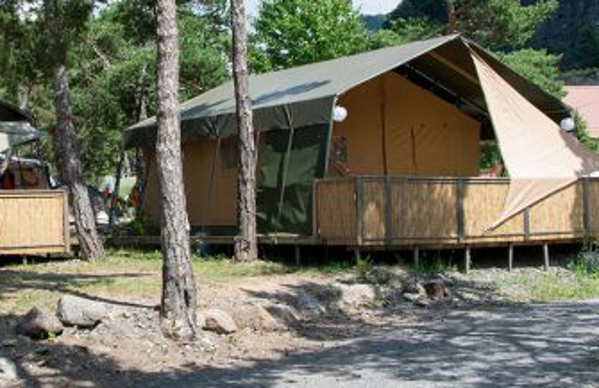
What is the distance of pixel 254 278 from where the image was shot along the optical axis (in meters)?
12.9

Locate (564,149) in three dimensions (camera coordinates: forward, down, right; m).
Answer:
(16.79, -0.71, 4.05)

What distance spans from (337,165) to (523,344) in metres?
7.70

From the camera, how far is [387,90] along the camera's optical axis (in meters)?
18.6

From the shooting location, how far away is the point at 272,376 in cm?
850

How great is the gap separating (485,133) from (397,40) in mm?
14559

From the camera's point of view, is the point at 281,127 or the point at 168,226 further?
the point at 281,127

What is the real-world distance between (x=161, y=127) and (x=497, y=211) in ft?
21.9

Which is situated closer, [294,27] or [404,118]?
[404,118]

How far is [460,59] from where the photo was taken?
17383mm

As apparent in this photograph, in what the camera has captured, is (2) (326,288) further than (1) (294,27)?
No

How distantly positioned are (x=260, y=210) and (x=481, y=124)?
5650mm

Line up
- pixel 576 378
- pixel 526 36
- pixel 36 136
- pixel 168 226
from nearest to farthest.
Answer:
pixel 576 378 < pixel 168 226 < pixel 36 136 < pixel 526 36

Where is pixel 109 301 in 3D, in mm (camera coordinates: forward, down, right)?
(10391, 1069, -1884)

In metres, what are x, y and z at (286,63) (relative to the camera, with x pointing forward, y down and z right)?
(39.06, -4.86, -0.47)

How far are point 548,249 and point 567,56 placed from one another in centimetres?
5691

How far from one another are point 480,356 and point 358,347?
123cm

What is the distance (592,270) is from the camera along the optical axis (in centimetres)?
1542

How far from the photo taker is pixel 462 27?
32763 mm

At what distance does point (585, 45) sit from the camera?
68799 millimetres

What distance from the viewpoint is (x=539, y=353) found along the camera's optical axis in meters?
8.97

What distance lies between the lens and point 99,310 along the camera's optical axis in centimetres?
955

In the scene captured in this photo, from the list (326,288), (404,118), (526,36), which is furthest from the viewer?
(526,36)
